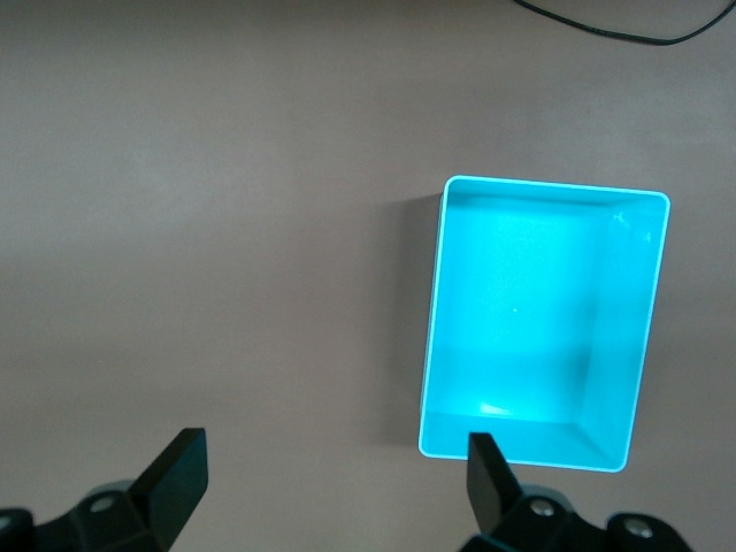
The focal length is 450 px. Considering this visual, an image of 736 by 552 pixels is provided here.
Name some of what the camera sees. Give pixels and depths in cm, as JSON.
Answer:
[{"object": "bin", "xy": [541, 321], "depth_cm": 58.7}]

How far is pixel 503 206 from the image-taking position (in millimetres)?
568

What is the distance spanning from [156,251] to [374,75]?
36.4 cm

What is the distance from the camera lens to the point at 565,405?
0.60 metres

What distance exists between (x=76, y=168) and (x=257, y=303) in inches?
11.60

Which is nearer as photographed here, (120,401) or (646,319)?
(646,319)

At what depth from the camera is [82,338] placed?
610mm

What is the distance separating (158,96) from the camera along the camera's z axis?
0.56 metres

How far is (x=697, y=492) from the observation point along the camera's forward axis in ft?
2.02

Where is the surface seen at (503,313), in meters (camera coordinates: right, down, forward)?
(0.175, 0.047, 0.587)

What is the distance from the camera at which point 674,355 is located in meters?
0.59

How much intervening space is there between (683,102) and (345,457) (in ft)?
2.09

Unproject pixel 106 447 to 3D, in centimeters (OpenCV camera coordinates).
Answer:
(-37.8, 24.4, 63.1)

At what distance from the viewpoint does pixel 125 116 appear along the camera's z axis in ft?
1.87

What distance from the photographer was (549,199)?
558mm

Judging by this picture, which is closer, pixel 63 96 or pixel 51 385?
pixel 63 96

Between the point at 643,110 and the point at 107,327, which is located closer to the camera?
the point at 643,110

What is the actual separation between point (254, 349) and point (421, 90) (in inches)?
15.81
